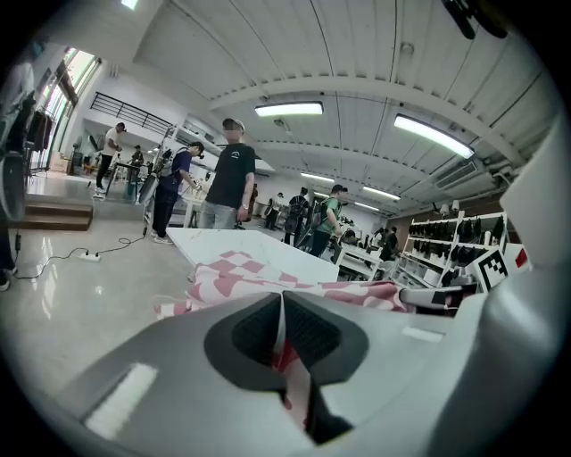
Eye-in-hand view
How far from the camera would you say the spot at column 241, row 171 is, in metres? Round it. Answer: Roughly 1.15 metres from the viewpoint.
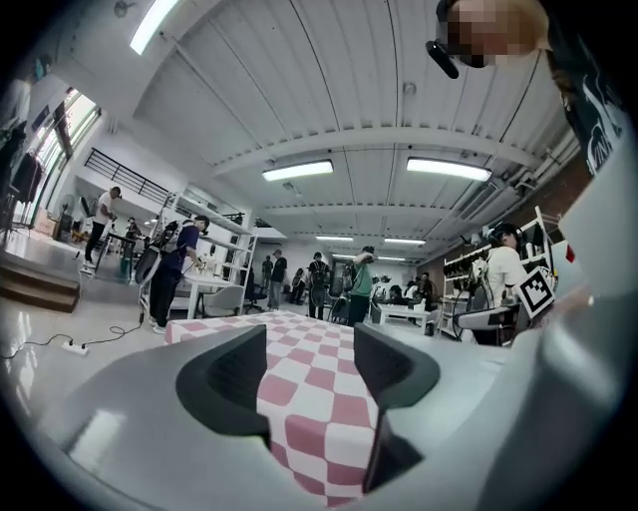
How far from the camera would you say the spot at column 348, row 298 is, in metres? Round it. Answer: Roughly 2.32 metres from the viewpoint.
